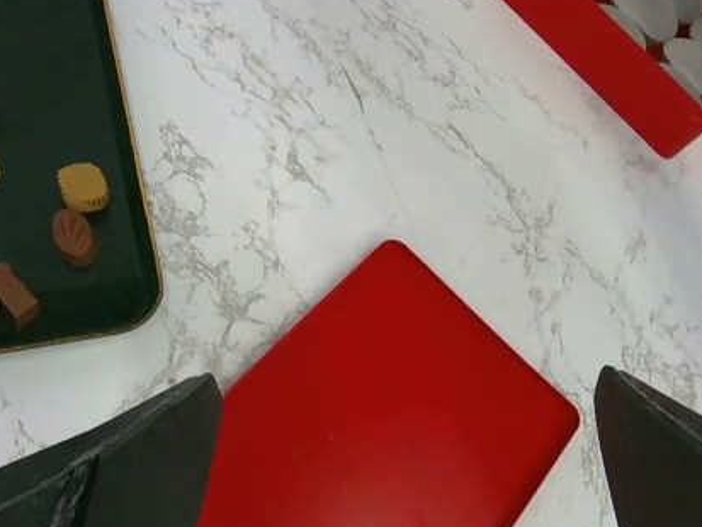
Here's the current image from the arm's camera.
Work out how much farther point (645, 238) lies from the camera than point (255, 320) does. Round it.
roughly 13 centimeters

